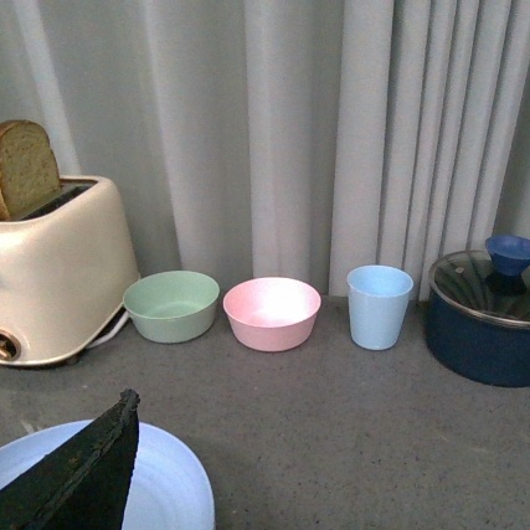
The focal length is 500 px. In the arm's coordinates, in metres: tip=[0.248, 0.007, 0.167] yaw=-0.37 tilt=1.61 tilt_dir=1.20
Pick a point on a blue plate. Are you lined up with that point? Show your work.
Blue plate: pixel (149, 503)
Spot straight below the gripper: below the picture
Offset right in the picture ~ -0.131 m
Offset up in the picture ~ 0.186 m
Picture right, in the arm's axes = (cos(yaw), sin(yaw)) = (cos(-0.37), sin(-0.37)) = (0.932, -0.362)
Picture up, in the arm's axes = (-sin(yaw), cos(yaw)) = (0.362, 0.932)
Move = offset right * picture right + offset up * picture up = -0.131 * (0.932, -0.362) + 0.186 * (0.362, 0.932) = (-0.055, 0.221) m
Goal = tip + move = (0.248, 0.007) + (-0.055, 0.221) = (0.193, 0.228) m
Distance to move = sqrt((-0.055)**2 + 0.221**2) = 0.228 m
Lined up (within 0.02 m)? 0.228 >= 0.02, so no
